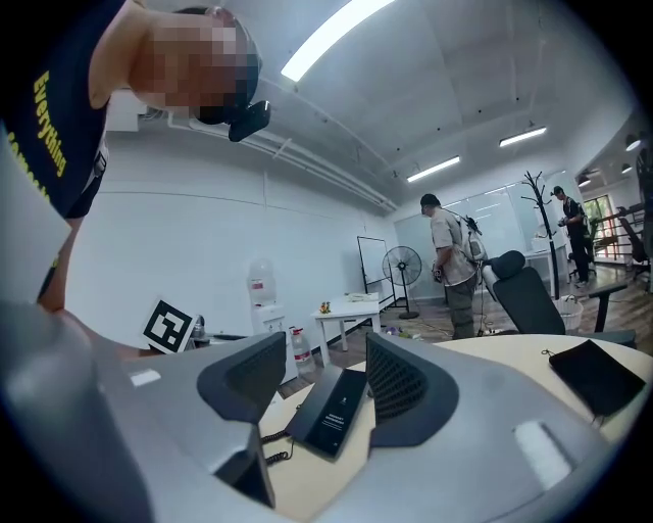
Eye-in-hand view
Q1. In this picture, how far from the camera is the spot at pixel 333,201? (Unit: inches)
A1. 119.4in

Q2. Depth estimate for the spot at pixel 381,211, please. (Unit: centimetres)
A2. 459.4cm

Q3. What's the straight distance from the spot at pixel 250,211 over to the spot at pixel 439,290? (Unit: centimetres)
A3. 464.3cm

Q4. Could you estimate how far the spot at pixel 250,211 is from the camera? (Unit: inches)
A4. 71.0in

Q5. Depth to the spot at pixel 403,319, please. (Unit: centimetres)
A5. 276.2cm

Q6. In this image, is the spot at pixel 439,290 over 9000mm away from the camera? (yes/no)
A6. no

